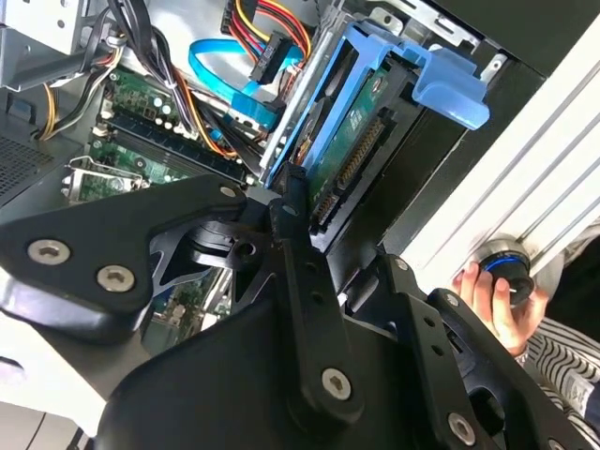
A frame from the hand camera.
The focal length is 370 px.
Point (324, 155) lies at roughly 14.2 cm from the camera.
Subtracting the depth of the disk at (356, 123) from that of the silver slatted table at (552, 158) gives 26.8 cm.
Looking through the camera, the round blue-ringed button at (508, 266) is about 42.5 cm away.
